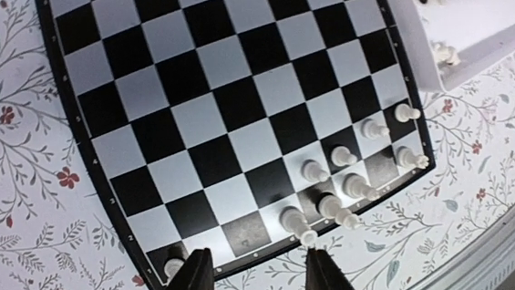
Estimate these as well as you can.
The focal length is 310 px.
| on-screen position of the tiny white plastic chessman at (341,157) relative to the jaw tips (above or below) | Above |
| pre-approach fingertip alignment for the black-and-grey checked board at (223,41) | Left 0.027 m / up 0.034 m |
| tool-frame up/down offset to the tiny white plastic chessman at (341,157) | Down 0.049 m |
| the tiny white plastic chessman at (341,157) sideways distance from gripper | Right 0.062 m |
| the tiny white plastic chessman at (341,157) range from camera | 0.231 m |
